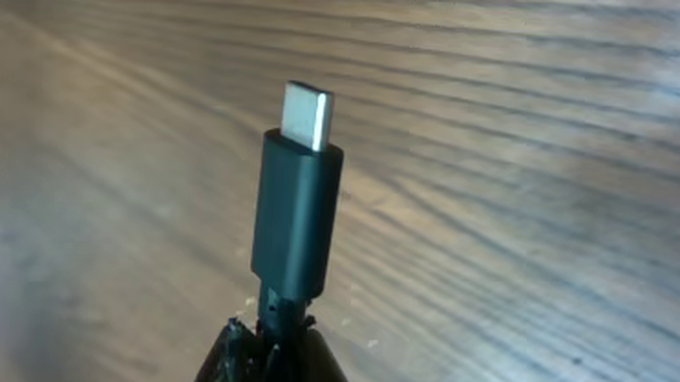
(1) Would you say pixel x=406, y=339 lies more than 14 centimetres from where the camera is?
Solution: Yep.
(2) Would you say pixel x=651, y=287 lies more than 32 centimetres from where the camera is?
Solution: Nope.
(3) Would you say pixel x=425, y=328 lies more than 10 centimetres from where the camera is?
Solution: Yep.
